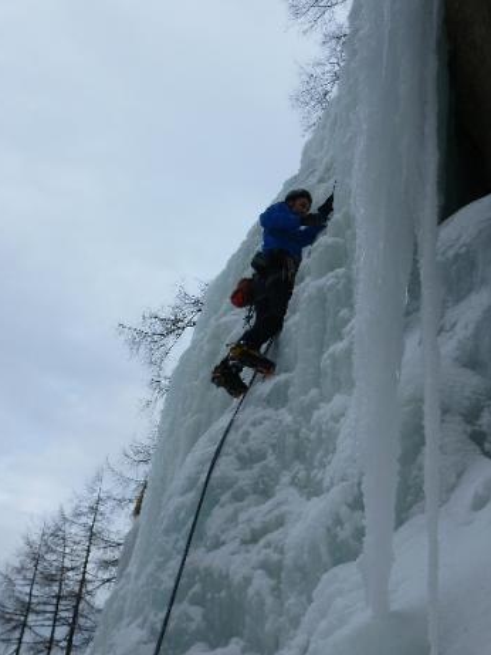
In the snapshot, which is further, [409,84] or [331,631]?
[409,84]

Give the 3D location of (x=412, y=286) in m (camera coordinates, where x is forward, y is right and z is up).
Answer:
(3.53, 0.85, 0.21)

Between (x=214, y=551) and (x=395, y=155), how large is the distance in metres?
2.13

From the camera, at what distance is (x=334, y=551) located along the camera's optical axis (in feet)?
8.97

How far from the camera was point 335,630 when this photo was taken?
232cm

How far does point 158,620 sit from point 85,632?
34.1 feet

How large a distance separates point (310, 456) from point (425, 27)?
2.14m

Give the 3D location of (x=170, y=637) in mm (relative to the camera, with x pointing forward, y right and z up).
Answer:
(3438, -376, -1560)

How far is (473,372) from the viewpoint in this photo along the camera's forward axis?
8.95ft

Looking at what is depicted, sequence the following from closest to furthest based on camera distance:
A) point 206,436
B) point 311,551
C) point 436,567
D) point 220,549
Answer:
1. point 436,567
2. point 311,551
3. point 220,549
4. point 206,436

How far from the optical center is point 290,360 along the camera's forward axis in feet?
13.6

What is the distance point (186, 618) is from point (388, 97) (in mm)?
2647

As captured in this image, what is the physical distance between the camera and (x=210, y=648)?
3207 mm

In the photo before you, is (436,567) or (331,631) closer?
(436,567)

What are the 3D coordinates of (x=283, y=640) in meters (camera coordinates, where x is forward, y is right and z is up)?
(2.76, 0.15, -1.26)

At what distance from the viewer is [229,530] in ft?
11.7

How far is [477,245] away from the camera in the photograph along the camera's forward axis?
3.04 meters

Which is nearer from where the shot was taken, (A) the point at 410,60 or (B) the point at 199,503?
(A) the point at 410,60

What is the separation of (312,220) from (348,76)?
54.8 inches

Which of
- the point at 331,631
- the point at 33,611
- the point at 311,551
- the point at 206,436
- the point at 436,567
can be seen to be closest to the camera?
the point at 436,567

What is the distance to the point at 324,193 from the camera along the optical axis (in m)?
5.28

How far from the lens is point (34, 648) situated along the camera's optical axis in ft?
41.4

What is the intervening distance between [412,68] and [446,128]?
33.4 inches
